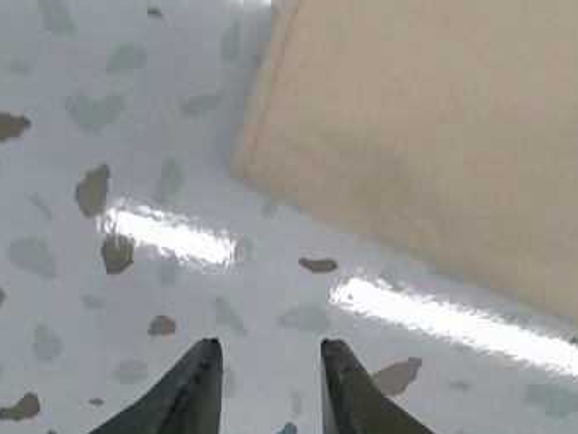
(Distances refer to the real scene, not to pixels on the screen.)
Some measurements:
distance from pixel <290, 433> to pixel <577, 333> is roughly 0.116 metres
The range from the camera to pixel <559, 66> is 0.224 metres.
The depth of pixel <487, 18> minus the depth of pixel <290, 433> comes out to -0.039 metres.
